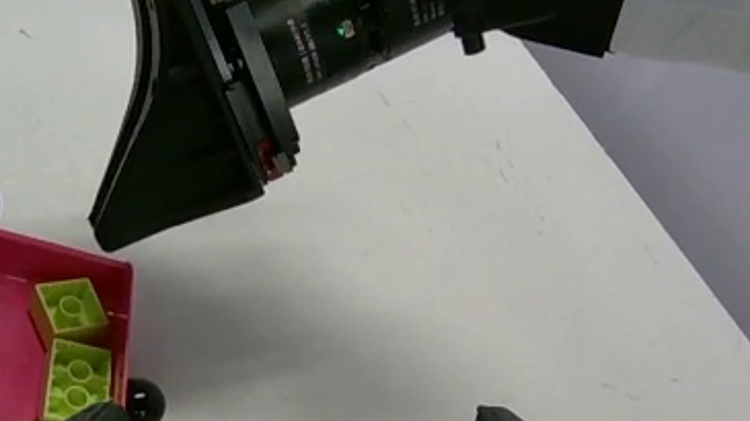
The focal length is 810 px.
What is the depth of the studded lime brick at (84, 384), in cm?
40.5
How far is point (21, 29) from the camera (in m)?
0.591
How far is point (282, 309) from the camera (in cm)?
54.7
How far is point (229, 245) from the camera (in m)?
0.559
